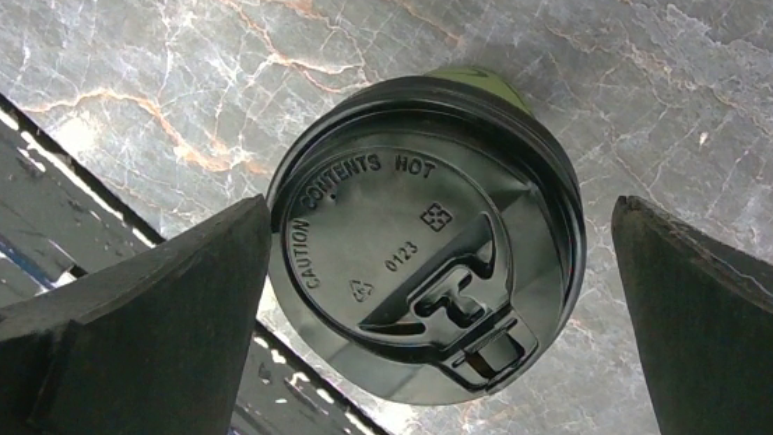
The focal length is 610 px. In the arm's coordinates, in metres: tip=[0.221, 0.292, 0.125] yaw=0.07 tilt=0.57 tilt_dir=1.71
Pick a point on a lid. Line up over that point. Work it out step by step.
Lid: pixel (431, 246)
Where the gripper would land: (440, 208)
Offset right in the picture ≈ -0.003 m
Offset up in the picture ≈ -0.008 m
Picture right, in the arm's axes = (cos(yaw), sin(yaw)) = (cos(0.07), sin(0.07)) = (0.998, 0.070)
Picture up, in the arm's axes = (-sin(yaw), cos(yaw)) = (-0.070, 0.998)
Move = offset right * picture right + offset up * picture up = -0.003 * (0.998, 0.070) + (-0.008) * (-0.070, 0.998) = (-0.002, -0.008) m
Goal = tip + move = (0.221, 0.292) + (-0.002, -0.008) = (0.219, 0.284) m
Distance to move = sqrt((-0.002)^2 + (-0.008)^2) = 0.008 m
Lined up to begin with (within 0.02 m)? 0.008 < 0.02, so yes
